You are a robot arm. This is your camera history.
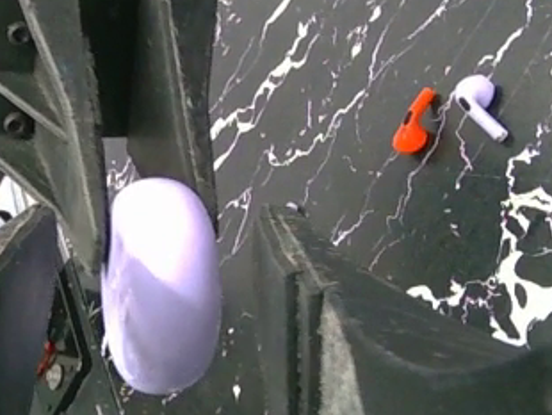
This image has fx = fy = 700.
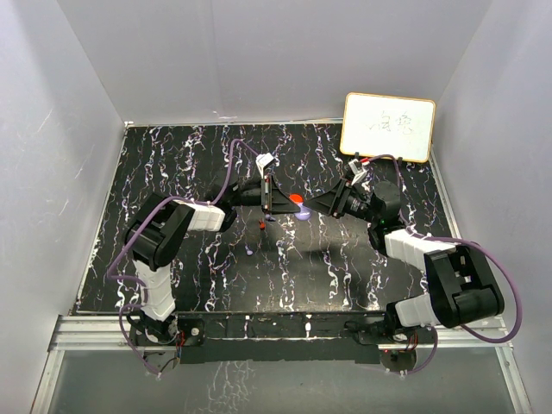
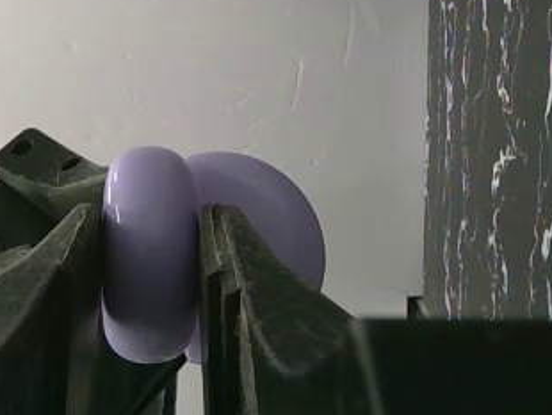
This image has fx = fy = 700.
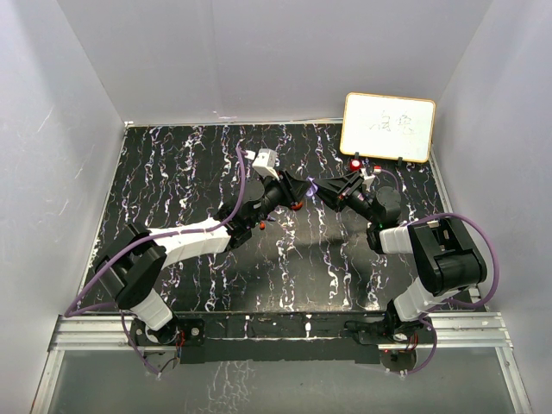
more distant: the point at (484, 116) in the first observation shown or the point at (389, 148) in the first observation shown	The point at (389, 148) in the first observation shown.
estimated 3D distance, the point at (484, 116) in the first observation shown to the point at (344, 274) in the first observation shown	22 centimetres.
